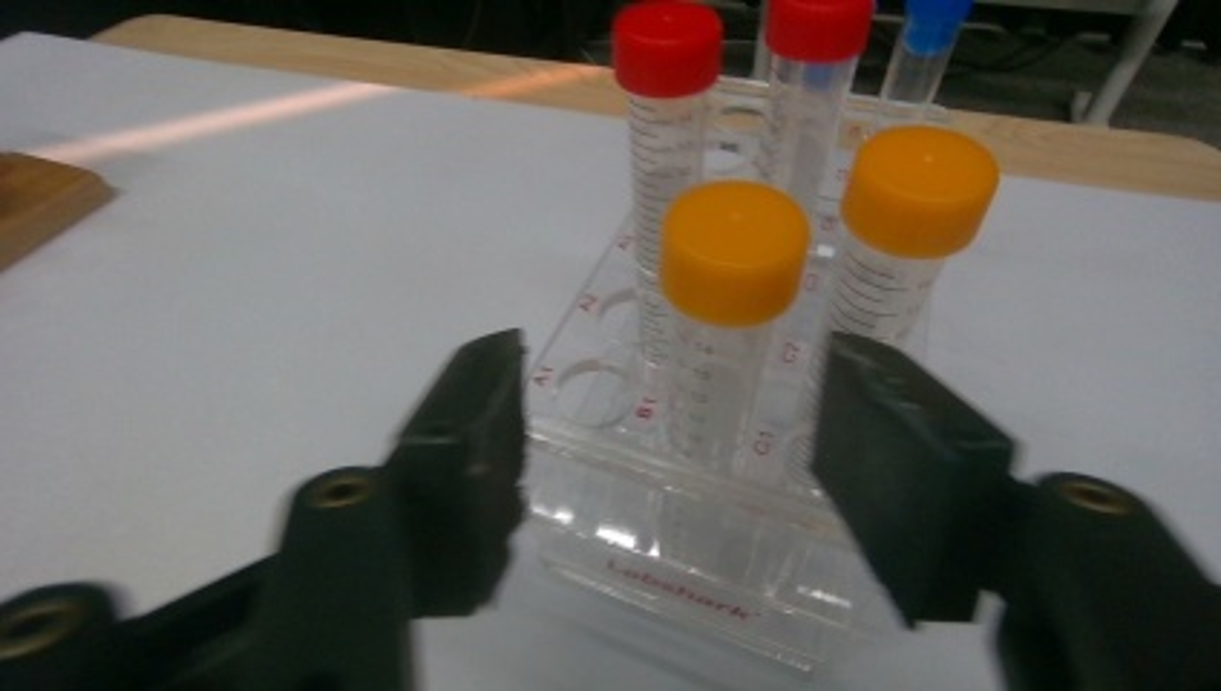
What is the camera-frame offset (left/right, up/down, forward/back) of the red cap at (666, 33) relative to the orange-capped tube at (925, 174)?
Options: 3.6 cm to the right, 3.2 cm down and 2.3 cm forward | 3.6 cm to the left, 3.2 cm up and 2.3 cm forward | 3.6 cm to the right, 3.2 cm up and 2.3 cm forward | 3.6 cm to the left, 3.2 cm down and 2.3 cm forward
3.6 cm to the left, 3.2 cm up and 2.3 cm forward
Would you say the orange-capped tube is narrower than 3.9 cm?
Options: No | Yes
Yes
